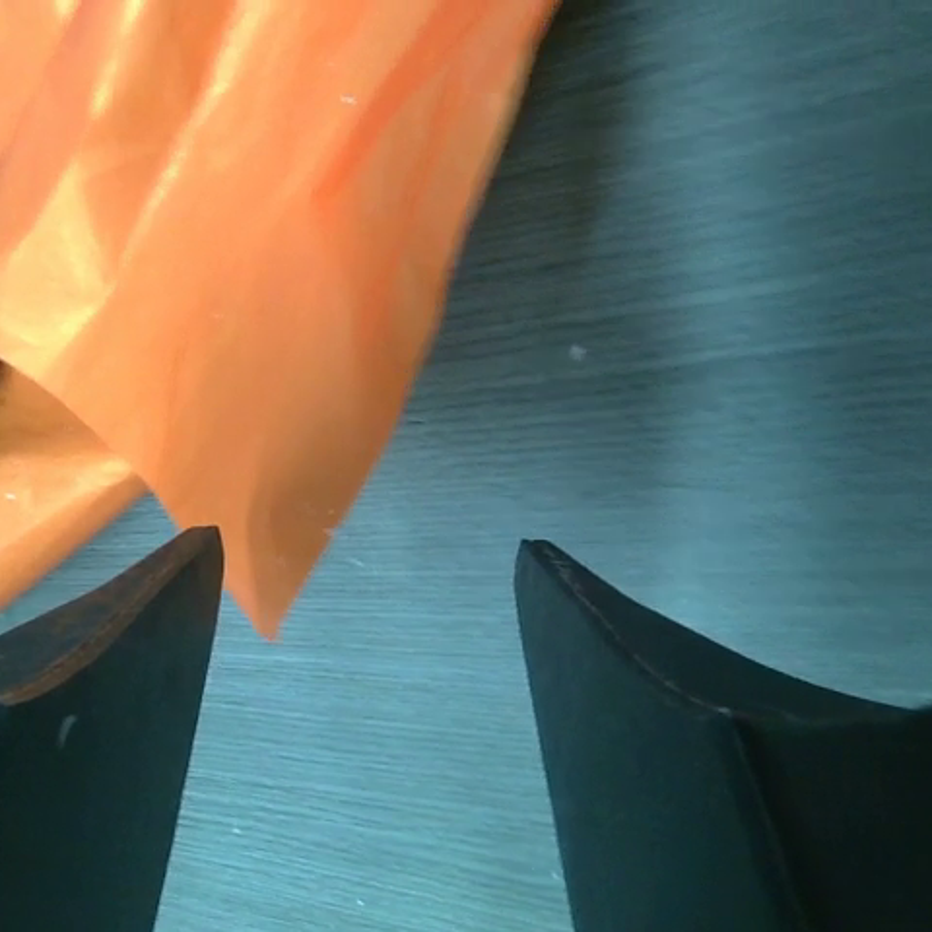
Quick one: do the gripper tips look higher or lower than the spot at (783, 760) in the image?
In the image, the gripper tips appear higher than the spot at (783, 760).
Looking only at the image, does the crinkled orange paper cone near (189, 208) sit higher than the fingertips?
Yes.
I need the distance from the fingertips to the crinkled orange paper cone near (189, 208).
From the end effector fingertips to the crinkled orange paper cone near (189, 208) it is 8.8 centimeters.
